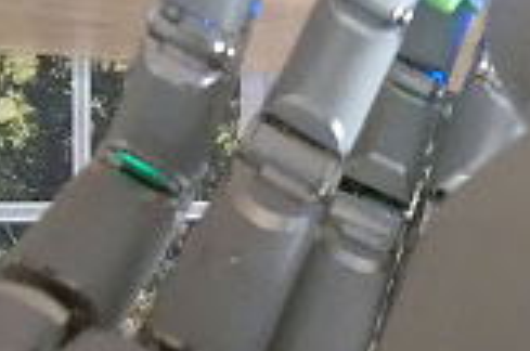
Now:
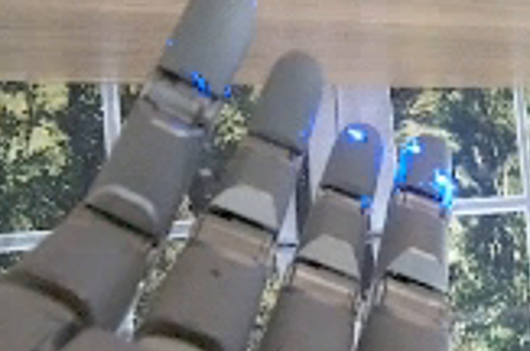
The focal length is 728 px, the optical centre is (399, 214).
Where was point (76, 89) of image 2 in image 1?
[46, 61]
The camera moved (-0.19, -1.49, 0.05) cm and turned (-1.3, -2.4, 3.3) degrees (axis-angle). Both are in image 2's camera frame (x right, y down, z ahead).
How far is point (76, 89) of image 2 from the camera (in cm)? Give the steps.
Match in image 1: (46, 61)
Lens distortion: small, but non-square pixels can throw off triangulation
Depth ≈ 53.5 cm
